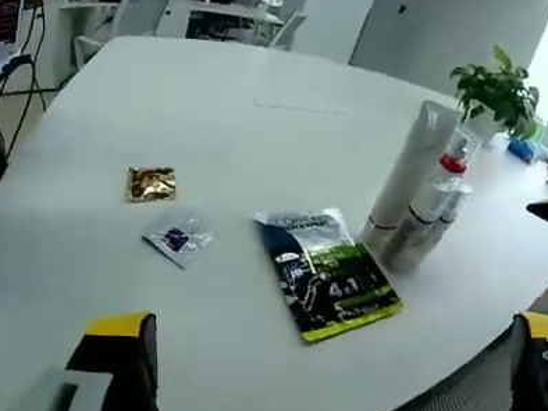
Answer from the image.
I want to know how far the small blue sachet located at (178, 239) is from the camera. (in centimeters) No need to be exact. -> 30 cm
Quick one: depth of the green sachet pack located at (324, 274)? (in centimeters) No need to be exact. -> 30 cm
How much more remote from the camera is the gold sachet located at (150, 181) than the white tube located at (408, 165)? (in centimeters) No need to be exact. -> 8 cm
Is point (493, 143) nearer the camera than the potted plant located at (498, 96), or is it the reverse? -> the potted plant located at (498, 96)
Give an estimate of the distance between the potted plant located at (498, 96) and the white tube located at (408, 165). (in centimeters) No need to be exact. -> 87 cm
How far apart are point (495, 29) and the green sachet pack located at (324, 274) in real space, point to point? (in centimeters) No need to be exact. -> 300 cm
